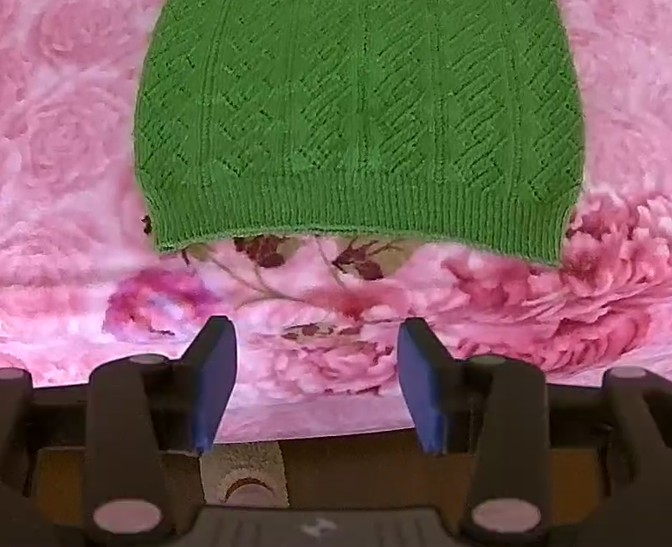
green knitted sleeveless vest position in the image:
(360,64)
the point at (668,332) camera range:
62.4 cm
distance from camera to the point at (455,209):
50.0 cm
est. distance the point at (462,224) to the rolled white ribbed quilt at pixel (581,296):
not found
